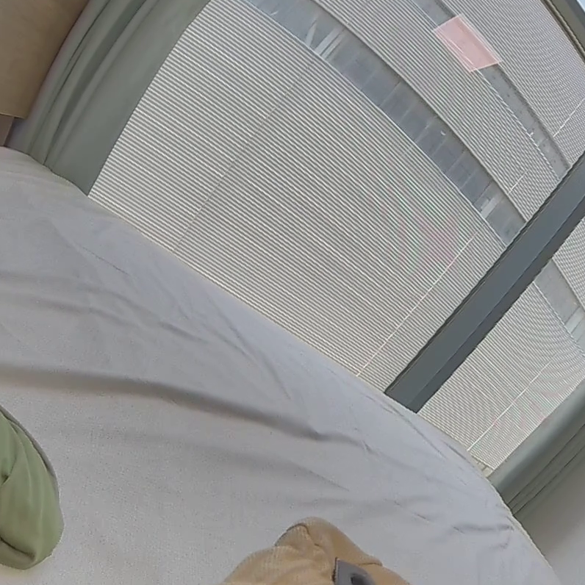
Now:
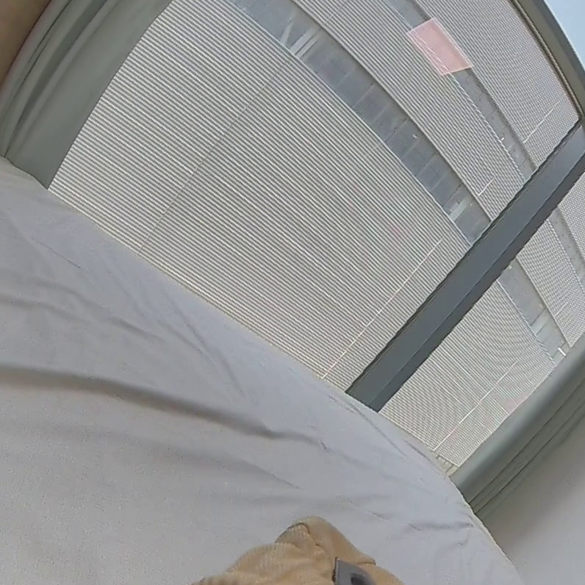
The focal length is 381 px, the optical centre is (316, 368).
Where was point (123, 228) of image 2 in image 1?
[163, 232]
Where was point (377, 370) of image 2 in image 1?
[414, 370]
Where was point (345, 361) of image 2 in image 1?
[377, 362]
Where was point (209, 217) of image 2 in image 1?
[248, 221]
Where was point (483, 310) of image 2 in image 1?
[522, 309]
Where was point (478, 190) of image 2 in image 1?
[509, 186]
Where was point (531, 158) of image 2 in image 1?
[562, 152]
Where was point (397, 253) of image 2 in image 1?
[435, 253]
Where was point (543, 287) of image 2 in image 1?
[578, 286]
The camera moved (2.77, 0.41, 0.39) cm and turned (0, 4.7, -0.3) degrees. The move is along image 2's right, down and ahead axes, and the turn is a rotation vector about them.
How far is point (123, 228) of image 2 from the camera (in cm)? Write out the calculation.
In image 1: (163, 232)
Lens distortion: too large to triangulate
Estimated depth ≈ 104.8 cm
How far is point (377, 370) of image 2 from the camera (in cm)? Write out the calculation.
In image 1: (414, 370)
Lens distortion: small
Corrected for the turn = (414, 370) rotated by (0, -4.7, 0.3) degrees = (381, 370)
Shift in x = 381 - 377 = 4 px, too small to triangulate
Estimated depth ≈ 155.4 cm
